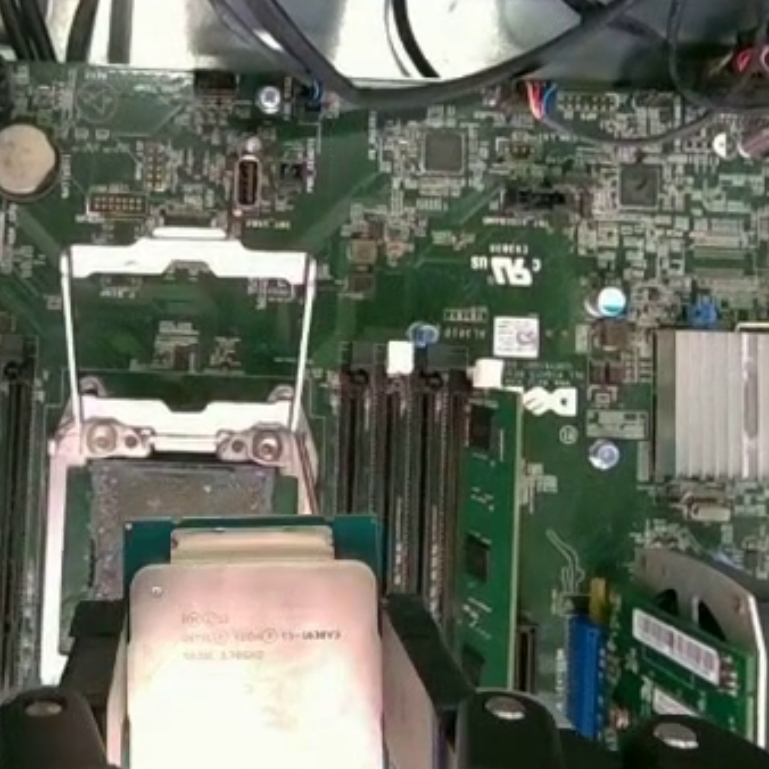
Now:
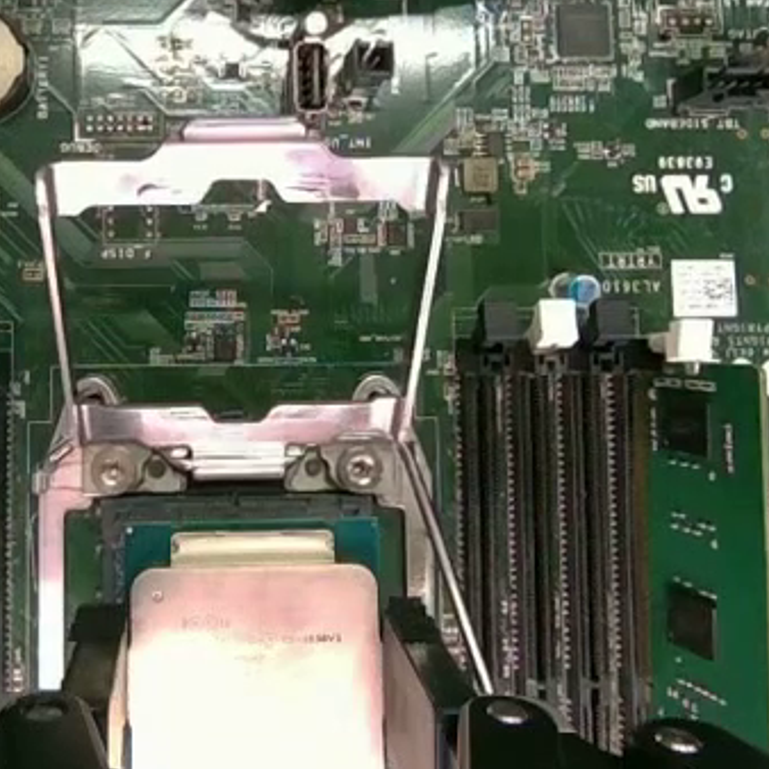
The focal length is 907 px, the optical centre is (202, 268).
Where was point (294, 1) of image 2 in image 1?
[243, 123]
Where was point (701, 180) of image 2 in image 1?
[519, 262]
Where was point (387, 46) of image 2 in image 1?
[301, 163]
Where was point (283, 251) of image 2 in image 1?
[226, 297]
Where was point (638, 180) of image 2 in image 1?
[474, 260]
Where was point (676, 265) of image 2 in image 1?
[498, 320]
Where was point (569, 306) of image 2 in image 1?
[410, 346]
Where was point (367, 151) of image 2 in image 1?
[280, 239]
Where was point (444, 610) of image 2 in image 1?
hidden
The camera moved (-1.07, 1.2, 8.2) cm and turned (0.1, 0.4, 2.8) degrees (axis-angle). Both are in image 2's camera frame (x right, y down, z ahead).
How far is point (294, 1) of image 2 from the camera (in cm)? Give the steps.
Same point in image 1: (243, 123)
Lens distortion: small
With the camera's turn undone = (243, 123) rotated by (-0.1, -0.4, -2.8) degrees = (230, 123)
Disparity in y = 123 - 1 = 122 px
Pixels from centre = 123 - 268 = -145 px
Depth = (focal length · move down - pixels from centre · move ahead) / disparity = (907 · 1.2 - (-145) · 8.2) / 122 = (1088.4 - (-1189)) / 122 = 2277.4 / 122 = 18.7 cm
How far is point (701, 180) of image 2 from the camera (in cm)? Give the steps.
Same point in image 1: (519, 262)
Lens distortion: small
With the camera's turn undone = (519, 262) rotated by (-0.1, -0.4, -2.8) degrees = (511, 248)
Disparity in x = 511 - 701 = -190 px
Pixels from centre = 511 - 202 = 309 px
Depth = (focal length · move right - pixels from centre · move ahead) / disparity = (907 · (-1.07) - 309 · 8.2) / (-190) = (-970.49 - 2533.8) / (-190) = -3504.29 / (-190) = 18.4 cm
